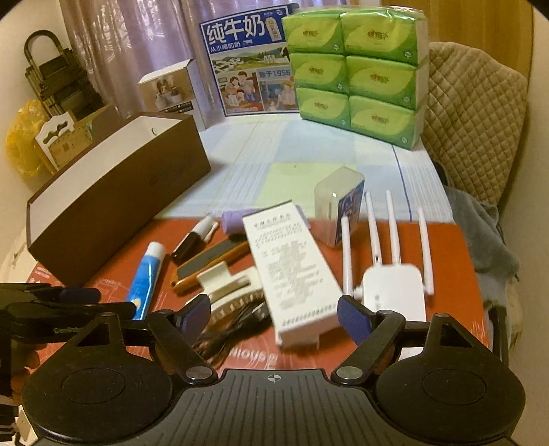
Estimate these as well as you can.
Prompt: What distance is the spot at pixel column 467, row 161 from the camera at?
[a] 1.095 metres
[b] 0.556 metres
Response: b

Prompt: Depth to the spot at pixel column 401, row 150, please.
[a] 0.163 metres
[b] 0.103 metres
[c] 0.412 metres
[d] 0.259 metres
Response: c

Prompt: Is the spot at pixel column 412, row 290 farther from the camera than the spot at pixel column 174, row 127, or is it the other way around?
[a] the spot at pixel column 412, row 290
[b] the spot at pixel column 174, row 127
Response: b

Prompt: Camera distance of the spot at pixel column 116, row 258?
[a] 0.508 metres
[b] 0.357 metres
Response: b

